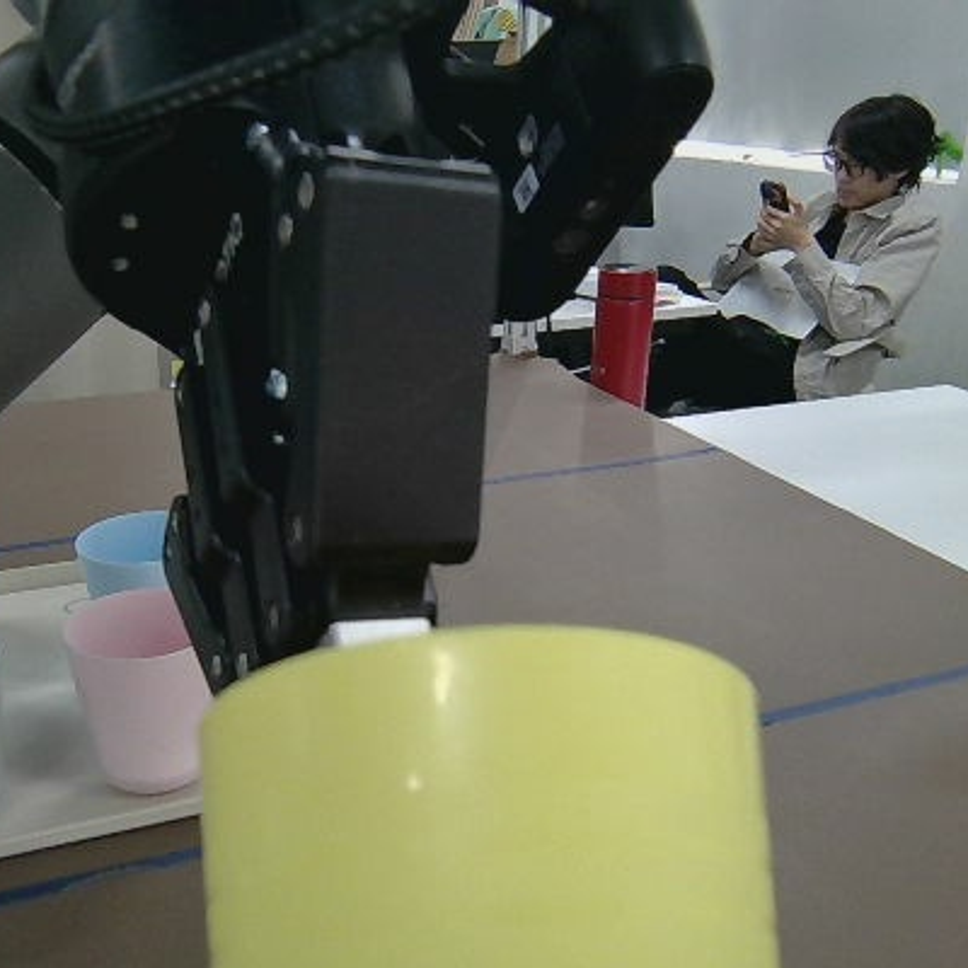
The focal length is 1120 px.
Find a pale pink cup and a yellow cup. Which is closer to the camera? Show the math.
Pale pink cup: at (136, 666), depth ~ 51.1 cm
Yellow cup: at (490, 884), depth ~ 10.9 cm
Depths: 10.9 < 51.1
Closer: yellow cup
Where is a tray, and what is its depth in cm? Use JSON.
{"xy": [61, 799], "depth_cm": 54.9}
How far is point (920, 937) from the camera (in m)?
0.465
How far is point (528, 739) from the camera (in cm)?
11.2
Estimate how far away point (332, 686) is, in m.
0.117
